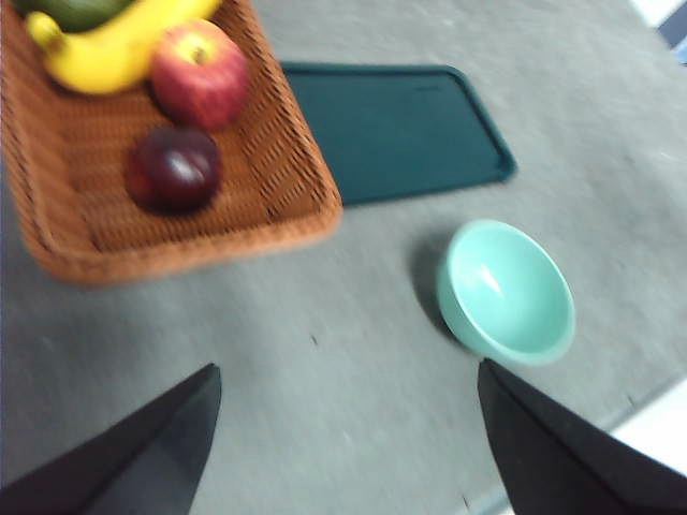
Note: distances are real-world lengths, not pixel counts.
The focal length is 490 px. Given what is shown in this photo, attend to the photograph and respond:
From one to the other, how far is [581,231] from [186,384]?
54.3 cm

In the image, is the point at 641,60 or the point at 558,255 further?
the point at 641,60

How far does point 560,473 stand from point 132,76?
0.385 meters

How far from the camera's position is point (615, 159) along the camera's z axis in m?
0.661

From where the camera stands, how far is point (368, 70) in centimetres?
53.0

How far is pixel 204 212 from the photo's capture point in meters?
0.365

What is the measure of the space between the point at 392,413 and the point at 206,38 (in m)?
0.308

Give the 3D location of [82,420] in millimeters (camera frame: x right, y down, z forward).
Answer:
(-157, 94, 285)

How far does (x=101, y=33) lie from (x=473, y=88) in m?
0.413

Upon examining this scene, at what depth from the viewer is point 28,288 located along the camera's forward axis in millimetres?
305

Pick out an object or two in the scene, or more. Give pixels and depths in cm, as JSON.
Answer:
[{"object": "apple", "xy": [201, 73], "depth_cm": 34.4}, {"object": "plum", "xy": [173, 167], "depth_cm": 30.6}, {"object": "grey table", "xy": [323, 408], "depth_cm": 34.6}, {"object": "dark flat tray", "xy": [397, 129], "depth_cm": 50.8}, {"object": "wicker basket", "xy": [64, 230], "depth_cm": 29.1}, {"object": "banana", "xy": [113, 48], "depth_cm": 34.6}]

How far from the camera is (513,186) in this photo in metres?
0.547

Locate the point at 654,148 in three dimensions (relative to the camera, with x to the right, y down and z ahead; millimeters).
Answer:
(444, -161, 719)

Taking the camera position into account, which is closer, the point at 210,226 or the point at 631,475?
the point at 631,475

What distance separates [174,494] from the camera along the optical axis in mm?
98

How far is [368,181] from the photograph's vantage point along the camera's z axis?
0.457m

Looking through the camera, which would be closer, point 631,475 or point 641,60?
point 631,475

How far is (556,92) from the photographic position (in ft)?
2.225
